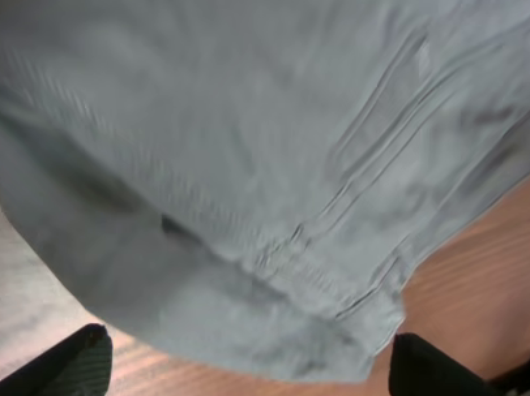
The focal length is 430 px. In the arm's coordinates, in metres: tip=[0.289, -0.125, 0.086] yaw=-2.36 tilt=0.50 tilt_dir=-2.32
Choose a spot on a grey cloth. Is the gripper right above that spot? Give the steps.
Grey cloth: pixel (253, 123)
Going straight down, the gripper lands at: (135, 189)
Gap right in the image ≈ 0.054 m
Gap up in the image ≈ 0.021 m
Image right, in the arm's axes = (cos(yaw), sin(yaw)) = (cos(-2.36), sin(-2.36)) = (-0.710, -0.704)
Image up, in the arm's axes = (-sin(yaw), cos(yaw)) = (0.704, -0.710)
Move = gap right * image right + gap up * image up = 0.054 * (-0.710, -0.704) + 0.021 * (0.704, -0.710) = (-0.024, -0.053) m
Goal = tip + move = (0.289, -0.125) + (-0.024, -0.053) = (0.265, -0.178) m
Length of the move = sqrt((-0.024)^2 + (-0.053)^2) = 0.058 m
Lined up (within 0.02 m)? 0.058 >= 0.02, so no
